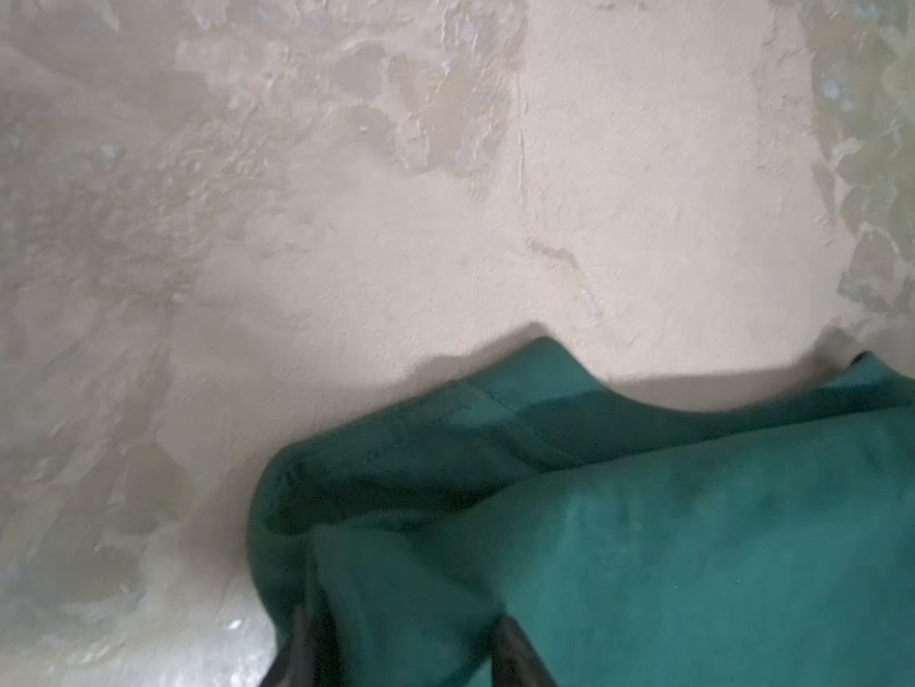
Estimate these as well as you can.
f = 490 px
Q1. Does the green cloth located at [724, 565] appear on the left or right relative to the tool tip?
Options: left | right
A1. right

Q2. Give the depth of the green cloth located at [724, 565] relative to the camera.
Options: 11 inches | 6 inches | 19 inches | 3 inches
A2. 6 inches

